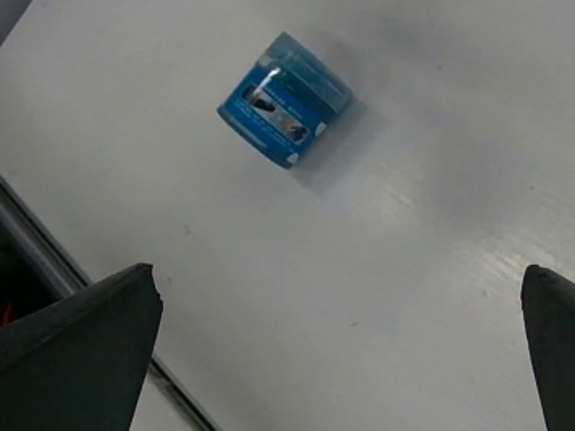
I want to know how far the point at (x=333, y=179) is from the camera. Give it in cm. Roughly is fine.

Roughly 43 cm

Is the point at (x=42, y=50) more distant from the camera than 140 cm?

No

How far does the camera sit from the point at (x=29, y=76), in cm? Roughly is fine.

Roughly 68 cm

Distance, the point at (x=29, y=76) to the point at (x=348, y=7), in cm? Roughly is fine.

Roughly 37 cm

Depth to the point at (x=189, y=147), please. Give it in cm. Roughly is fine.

Roughly 52 cm

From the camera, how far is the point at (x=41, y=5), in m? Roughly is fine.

Roughly 0.71 m

